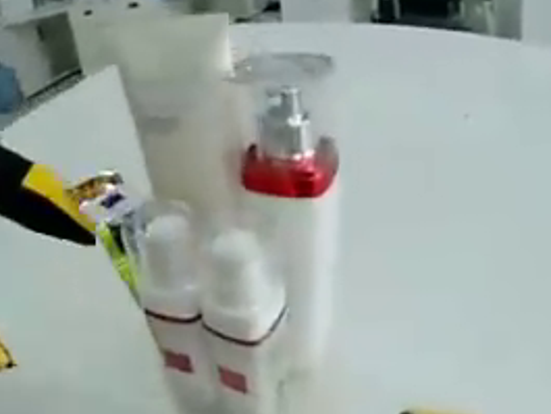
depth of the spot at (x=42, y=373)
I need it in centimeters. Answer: Maybe 23.4 centimeters.
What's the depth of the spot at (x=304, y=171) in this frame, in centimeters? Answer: 17.1 centimeters from the camera.
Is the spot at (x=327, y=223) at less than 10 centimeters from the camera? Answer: no
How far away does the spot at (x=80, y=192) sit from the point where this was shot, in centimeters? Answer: 41.9 centimeters or so.
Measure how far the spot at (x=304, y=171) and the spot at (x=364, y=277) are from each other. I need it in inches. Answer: Roughly 5.9 inches.
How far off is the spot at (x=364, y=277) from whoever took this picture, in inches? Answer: 11.8 inches from the camera.
